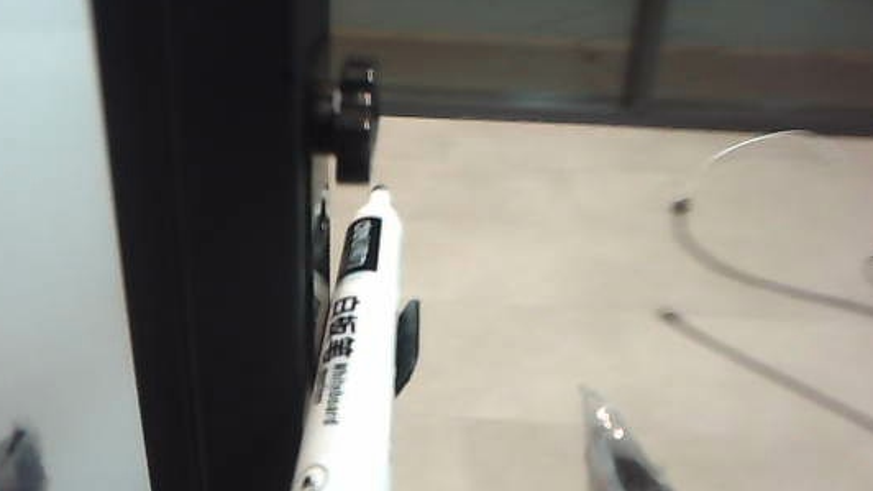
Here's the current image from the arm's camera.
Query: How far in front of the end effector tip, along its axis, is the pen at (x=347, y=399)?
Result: 2.5 centimeters.
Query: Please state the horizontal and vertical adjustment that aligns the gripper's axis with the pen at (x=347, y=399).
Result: 0.3 centimeters right, then 2.2 centimeters down.
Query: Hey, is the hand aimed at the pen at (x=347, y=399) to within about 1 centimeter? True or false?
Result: False.
